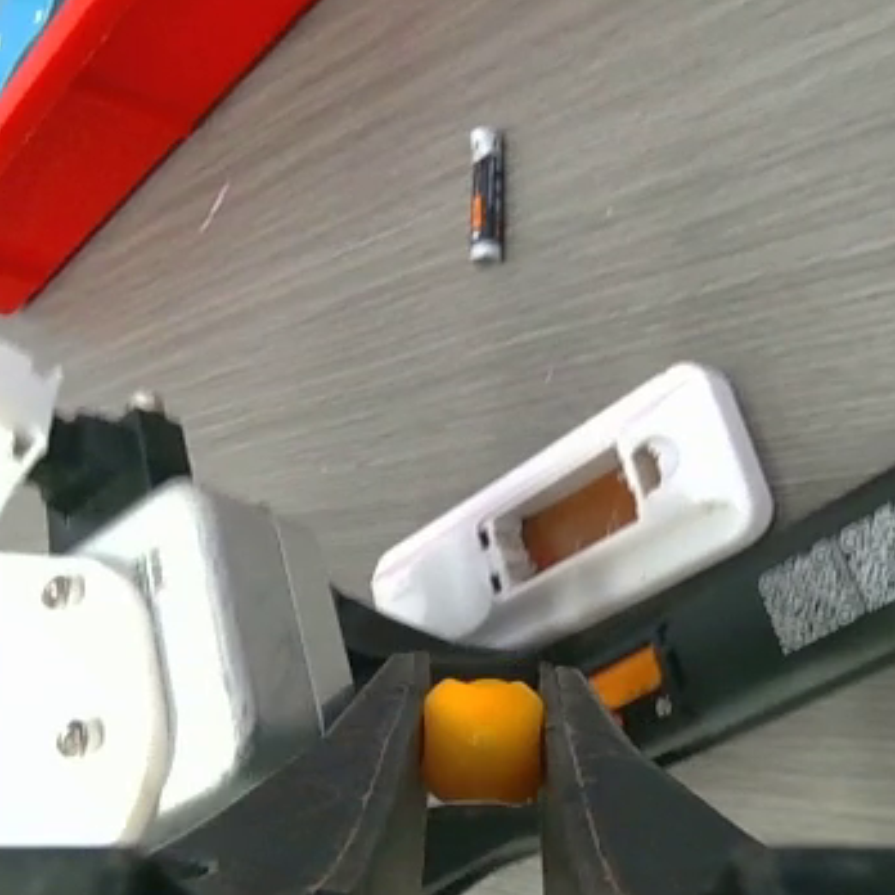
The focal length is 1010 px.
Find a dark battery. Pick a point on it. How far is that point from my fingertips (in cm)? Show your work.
Where the fingertips would meet: pixel (481, 681), depth ≈ 14.9 cm
Dark battery: pixel (487, 212), depth ≈ 30.7 cm
Ahead = object depth - fingertip depth = 30.7 - 14.9 = 15.8 cm
Right of the fingertips ≈ -0.1 cm
Down from the fingertips ≈ -12.4 cm
Distance = √(ahead² + right² + down²) = √(15.8² + (-0.1)² + (-12.4)²) = 20.1 cm
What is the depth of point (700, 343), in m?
0.263
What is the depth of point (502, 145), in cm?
31.4
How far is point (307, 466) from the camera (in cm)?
37.3
